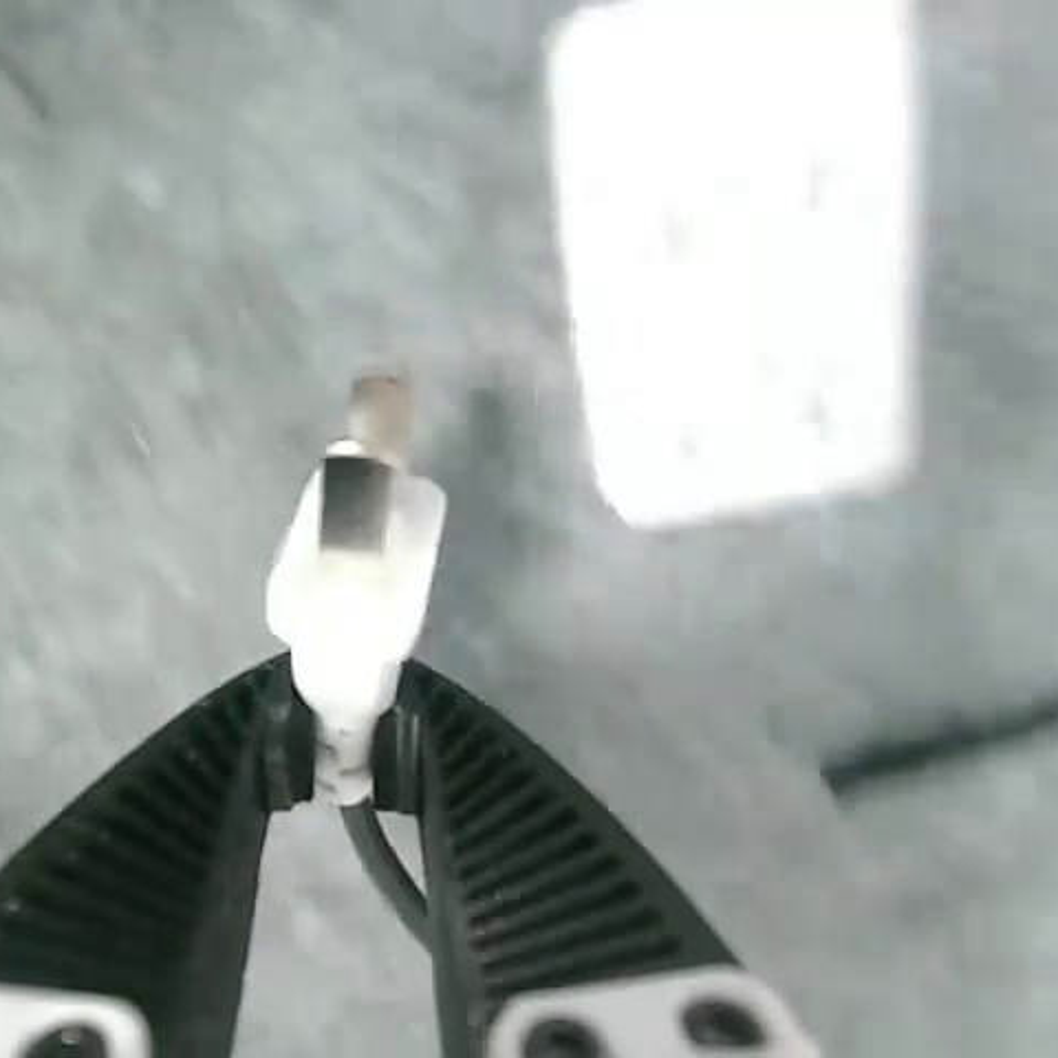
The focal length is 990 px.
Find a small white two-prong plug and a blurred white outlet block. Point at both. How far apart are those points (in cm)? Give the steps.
Small white two-prong plug: pixel (353, 565), depth ≈ 10.8 cm
Blurred white outlet block: pixel (735, 256), depth ≈ 10.9 cm
Offset across the image ≈ 5.4 cm
Depth offset = 10.9 - 10.8 = 0.1 cm
Straight-line distance = sqrt(offset across the image^2 + depth offset^2) = sqrt(5.4^2 + 0.1^2) = 5.4 cm
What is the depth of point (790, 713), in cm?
14.1
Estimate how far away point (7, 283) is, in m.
0.114
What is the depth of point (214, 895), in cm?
8.9
